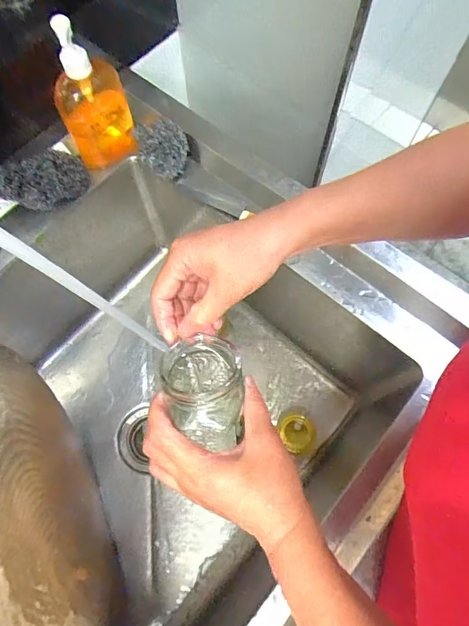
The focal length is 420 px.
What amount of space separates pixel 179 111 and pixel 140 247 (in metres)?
0.281

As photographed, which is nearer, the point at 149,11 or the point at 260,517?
the point at 260,517

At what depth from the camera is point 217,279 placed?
31.6cm

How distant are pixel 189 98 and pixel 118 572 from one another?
0.853 m

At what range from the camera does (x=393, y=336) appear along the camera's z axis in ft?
1.664

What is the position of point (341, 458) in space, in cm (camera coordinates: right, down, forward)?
(18.0, 24.4, 70.6)

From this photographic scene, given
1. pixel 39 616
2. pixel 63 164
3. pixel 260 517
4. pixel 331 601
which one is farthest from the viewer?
pixel 63 164

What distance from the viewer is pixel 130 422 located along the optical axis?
0.759 metres

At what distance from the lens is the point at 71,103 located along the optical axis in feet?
1.731

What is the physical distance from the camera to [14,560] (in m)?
0.400

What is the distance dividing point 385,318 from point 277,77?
1.642 feet

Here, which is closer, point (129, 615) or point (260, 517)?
point (260, 517)

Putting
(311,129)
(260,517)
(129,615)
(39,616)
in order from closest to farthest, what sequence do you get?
(260,517)
(39,616)
(129,615)
(311,129)

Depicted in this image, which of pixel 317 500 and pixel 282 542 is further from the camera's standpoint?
pixel 317 500

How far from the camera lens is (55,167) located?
1.818 ft

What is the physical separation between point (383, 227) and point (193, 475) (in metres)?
0.236

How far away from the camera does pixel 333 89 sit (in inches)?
29.69

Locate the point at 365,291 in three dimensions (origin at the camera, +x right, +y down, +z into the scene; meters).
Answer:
(0.165, -0.027, 0.526)

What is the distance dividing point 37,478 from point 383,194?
1.651ft

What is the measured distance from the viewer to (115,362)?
0.796 meters

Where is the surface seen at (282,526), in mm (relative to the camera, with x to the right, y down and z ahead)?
(33, 148, 292)

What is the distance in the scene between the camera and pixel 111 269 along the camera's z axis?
80.6cm

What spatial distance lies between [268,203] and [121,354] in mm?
419
